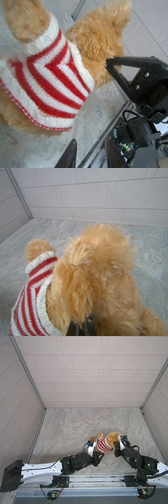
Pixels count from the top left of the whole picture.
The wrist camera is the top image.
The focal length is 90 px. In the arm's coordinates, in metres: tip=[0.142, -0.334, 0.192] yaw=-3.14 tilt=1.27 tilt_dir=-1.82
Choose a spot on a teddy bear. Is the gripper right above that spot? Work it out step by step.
Teddy bear: at (99, 36)
Where the gripper would land: (36, 162)
Gap right in the image ≈ -0.023 m (as if seen from straight overhead; perspective puts the point's pixel right of the landing spot)
Gap up in the image ≈ 0.108 m
Image right, in the arm's axes = (cos(yaw), sin(yaw)) = (cos(-3.14), sin(-3.14)) = (-1.000, -0.002)
Image up, in the arm's axes = (-sin(yaw), cos(yaw)) = (0.002, -1.000)
Move = gap right · image right + gap up · image up = -0.023 · (-1.000, -0.002) + 0.108 · (0.002, -1.000) = (0.023, -0.108) m
Goal = tip + move = (0.142, -0.334) + (0.023, -0.108) = (0.165, -0.442) m
Distance to move = √(0.023² + (-0.108)²) = 0.110 m
Lined up (within 0.02 m)? 0.110 ≥ 0.02, so no
